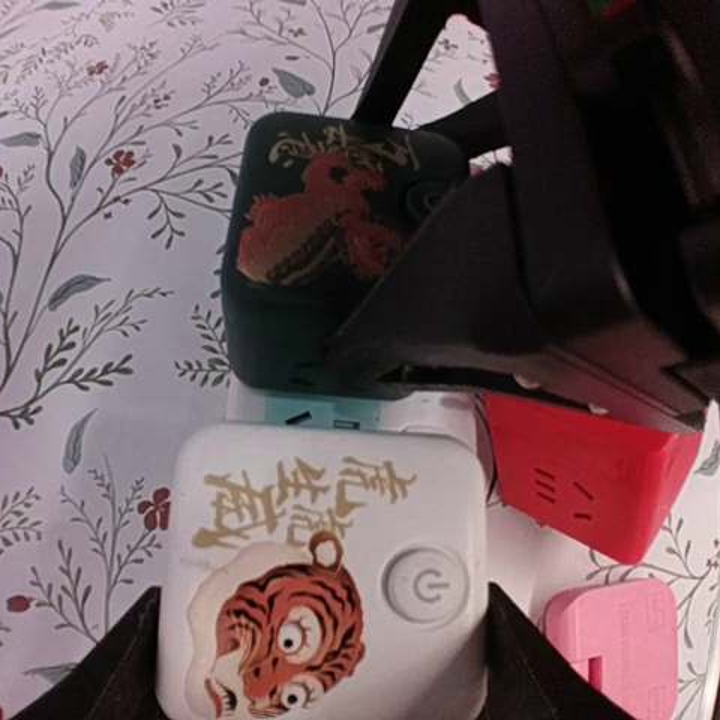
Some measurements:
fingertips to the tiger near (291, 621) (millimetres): 23
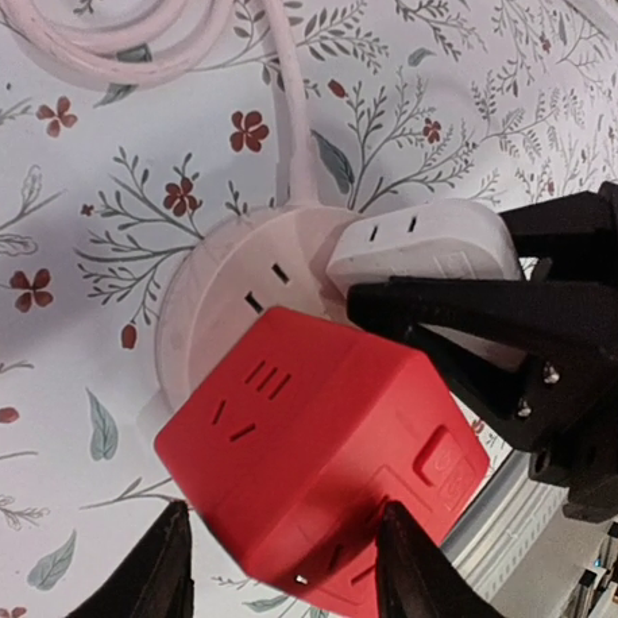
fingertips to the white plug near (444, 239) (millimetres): 79
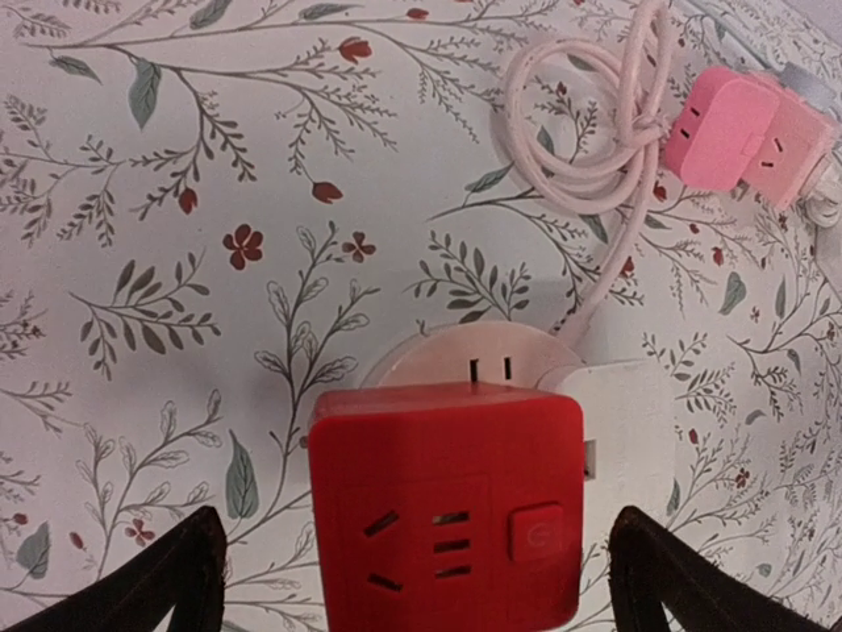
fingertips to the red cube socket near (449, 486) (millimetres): 20
